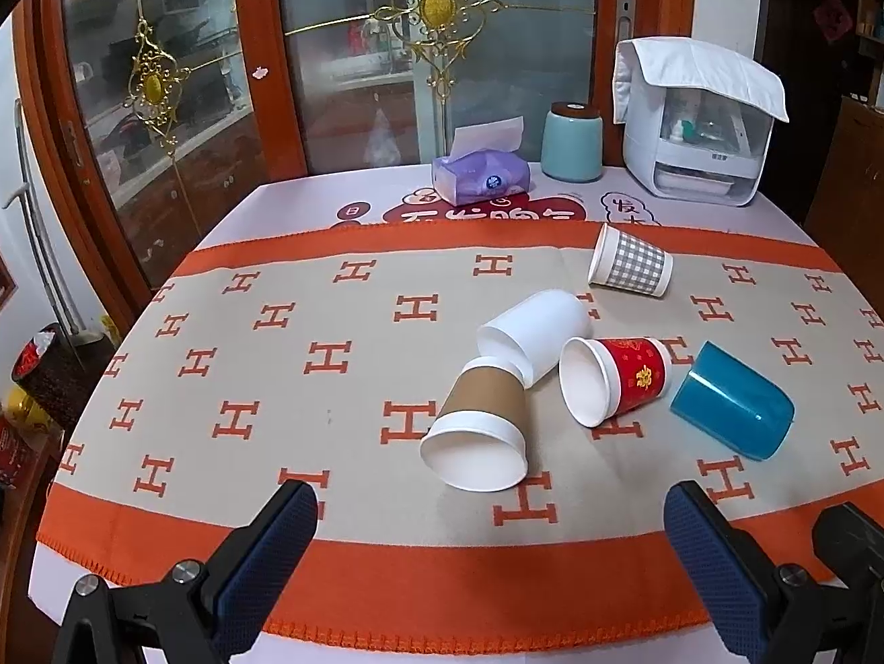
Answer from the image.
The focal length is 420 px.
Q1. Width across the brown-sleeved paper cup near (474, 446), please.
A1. The width of the brown-sleeved paper cup near (474, 446) is 6.5 cm.

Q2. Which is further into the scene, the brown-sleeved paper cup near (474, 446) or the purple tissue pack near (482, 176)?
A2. Comparing the purple tissue pack near (482, 176) and the brown-sleeved paper cup near (474, 446), the more distant object is the purple tissue pack.

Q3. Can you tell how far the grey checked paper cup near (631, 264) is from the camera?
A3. The z-distance from the camera to the grey checked paper cup near (631, 264) is 41.4 cm.

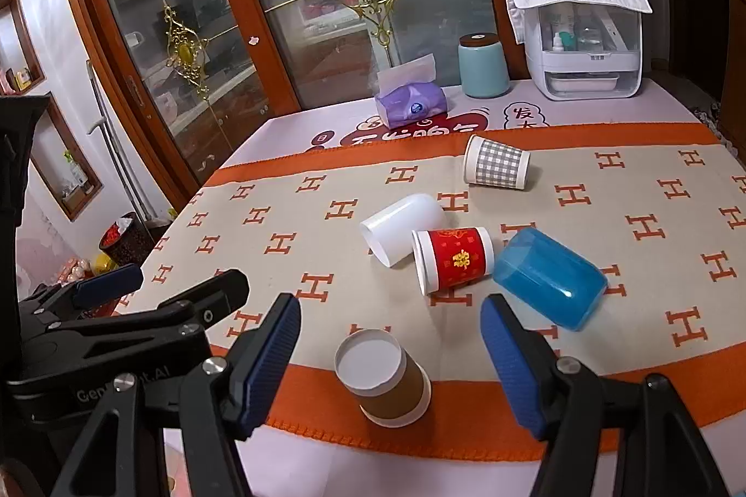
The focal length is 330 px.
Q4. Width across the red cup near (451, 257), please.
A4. The width of the red cup near (451, 257) is 5.7 cm.

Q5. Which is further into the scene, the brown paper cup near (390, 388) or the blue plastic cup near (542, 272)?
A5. Comparing the blue plastic cup near (542, 272) and the brown paper cup near (390, 388), the more distant object is the blue plastic cup.

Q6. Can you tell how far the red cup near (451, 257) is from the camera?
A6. The z-distance from the camera to the red cup near (451, 257) is 32.2 cm.

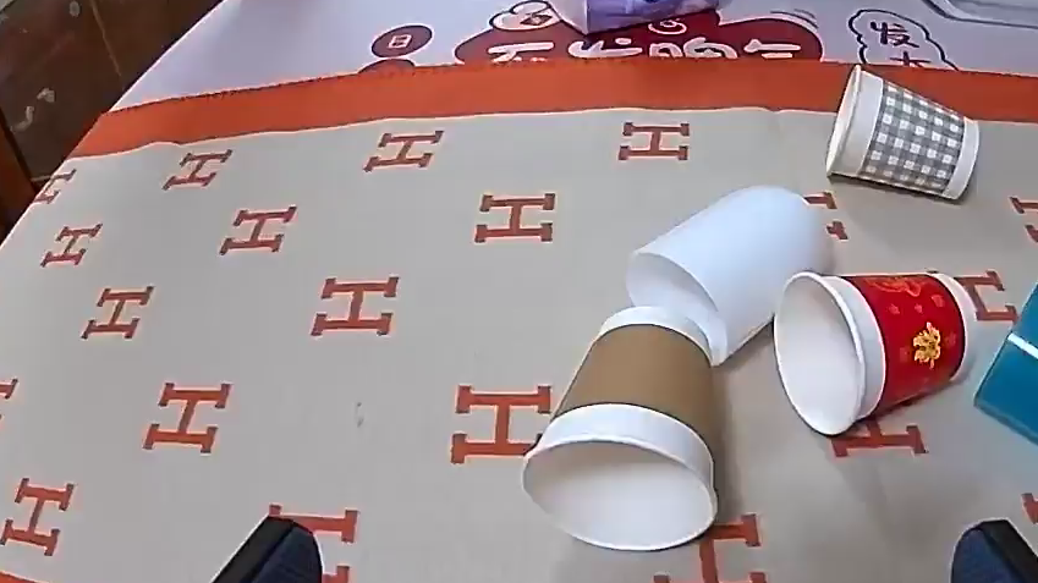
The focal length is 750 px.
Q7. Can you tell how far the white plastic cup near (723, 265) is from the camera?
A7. The z-distance from the camera to the white plastic cup near (723, 265) is 33.5 cm.

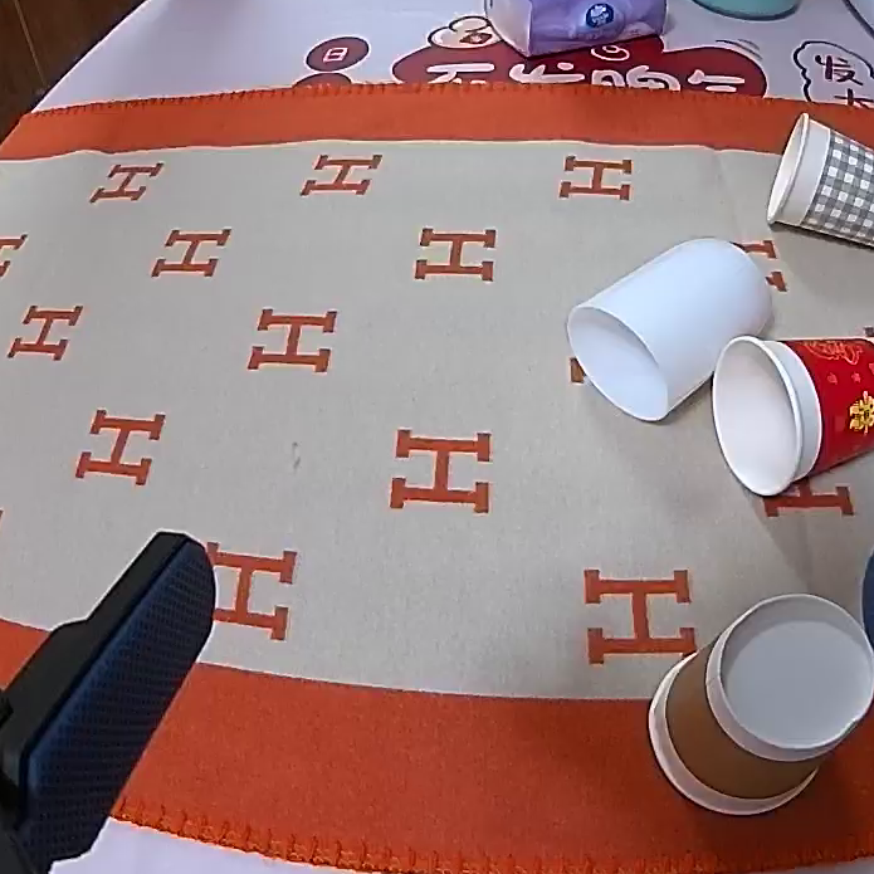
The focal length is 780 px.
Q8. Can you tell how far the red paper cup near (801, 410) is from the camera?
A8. The z-distance from the camera to the red paper cup near (801, 410) is 30.1 cm.

